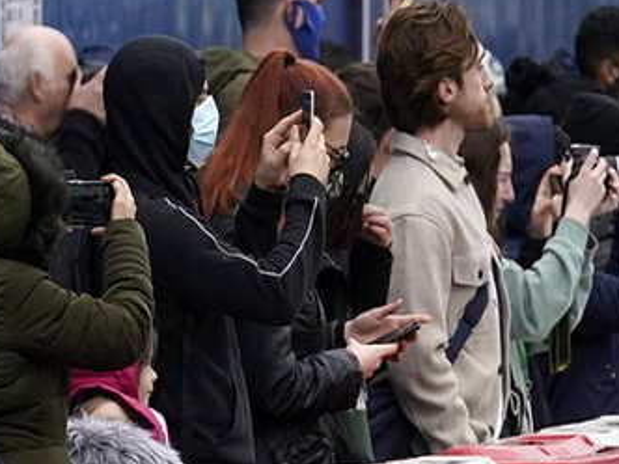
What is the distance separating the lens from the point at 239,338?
16.6 meters

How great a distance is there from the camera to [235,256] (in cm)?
1570

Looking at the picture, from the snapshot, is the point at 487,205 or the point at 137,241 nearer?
the point at 137,241

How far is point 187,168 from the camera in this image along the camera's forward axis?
16.4 m

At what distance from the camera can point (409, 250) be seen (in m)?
17.7

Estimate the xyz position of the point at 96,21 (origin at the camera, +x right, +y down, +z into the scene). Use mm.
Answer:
(-781, -771, 24727)

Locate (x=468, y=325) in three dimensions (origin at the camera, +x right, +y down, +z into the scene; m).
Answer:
(0.42, 0.25, 17.94)

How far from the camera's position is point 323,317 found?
17397 mm

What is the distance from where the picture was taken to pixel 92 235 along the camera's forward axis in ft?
50.6

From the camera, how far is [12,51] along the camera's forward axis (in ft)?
68.1

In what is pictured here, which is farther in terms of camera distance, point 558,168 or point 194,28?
point 194,28

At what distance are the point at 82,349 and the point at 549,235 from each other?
6.20 metres

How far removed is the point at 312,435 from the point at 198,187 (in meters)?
0.72

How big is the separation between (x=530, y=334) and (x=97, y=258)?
3.51m

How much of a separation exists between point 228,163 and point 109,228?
8.27 feet

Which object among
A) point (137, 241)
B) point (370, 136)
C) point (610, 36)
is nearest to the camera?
point (137, 241)

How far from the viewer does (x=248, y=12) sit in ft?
70.2

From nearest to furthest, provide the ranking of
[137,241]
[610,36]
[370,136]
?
[137,241]
[370,136]
[610,36]

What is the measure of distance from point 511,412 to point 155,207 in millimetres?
3266

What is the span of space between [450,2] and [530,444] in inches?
111

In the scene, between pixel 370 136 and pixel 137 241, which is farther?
pixel 370 136

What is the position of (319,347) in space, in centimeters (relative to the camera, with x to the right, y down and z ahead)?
(3, 29, 1718)

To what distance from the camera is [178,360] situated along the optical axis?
1611 cm
